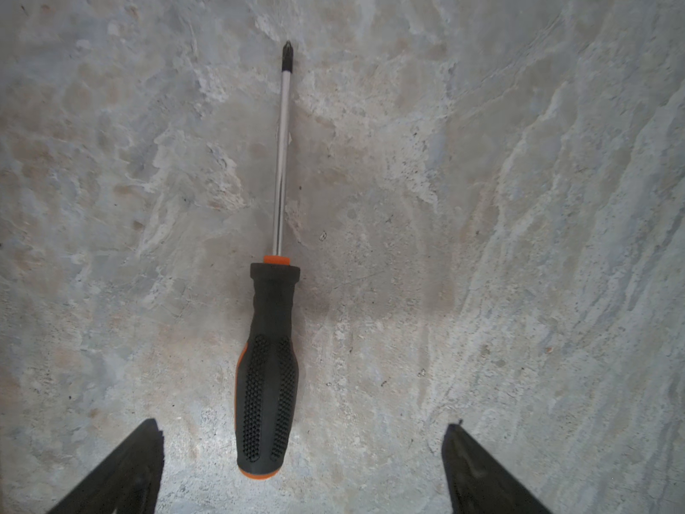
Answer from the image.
Operator: how far left-right is the screwdriver @ (272, 356) relative to the hand
a) 1.0 inches to the right
b) 1.0 inches to the left
Robot: b
Operator: what's the forward distance to the screwdriver @ (272, 356) from the fingertips along the gripper's pointing direction
a) 0.9 inches
b) 1.5 inches
Robot: b
